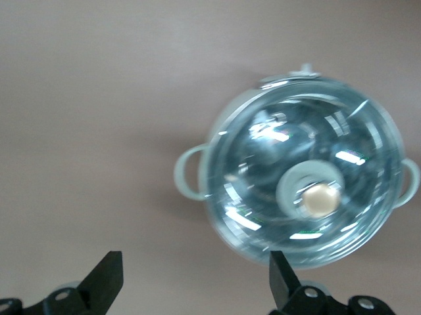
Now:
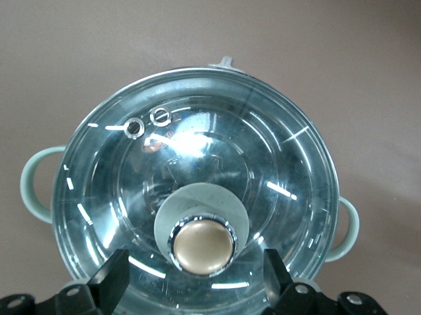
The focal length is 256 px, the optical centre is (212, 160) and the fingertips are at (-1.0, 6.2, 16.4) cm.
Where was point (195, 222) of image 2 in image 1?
[313, 186]
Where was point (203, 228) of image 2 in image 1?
[320, 188]
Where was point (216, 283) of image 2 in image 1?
[322, 226]
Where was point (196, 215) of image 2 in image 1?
[313, 181]
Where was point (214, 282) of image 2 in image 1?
[321, 225]
